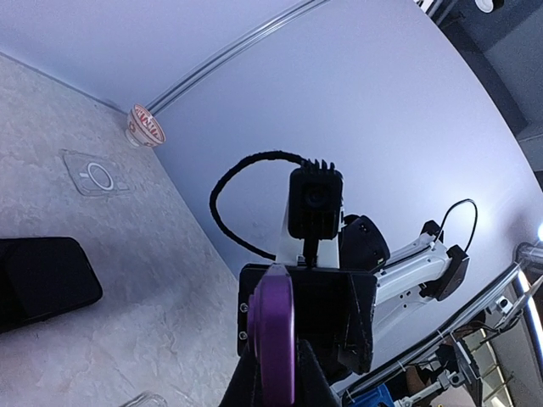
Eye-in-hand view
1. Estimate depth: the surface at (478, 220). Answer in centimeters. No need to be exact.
Around 74cm
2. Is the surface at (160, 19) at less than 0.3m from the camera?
No
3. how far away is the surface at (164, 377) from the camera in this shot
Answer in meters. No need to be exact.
Around 0.28m
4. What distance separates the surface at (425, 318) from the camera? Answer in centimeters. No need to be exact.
Around 75cm
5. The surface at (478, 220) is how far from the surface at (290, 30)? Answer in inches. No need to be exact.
Around 31in
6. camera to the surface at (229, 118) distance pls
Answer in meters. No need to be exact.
Around 0.80m
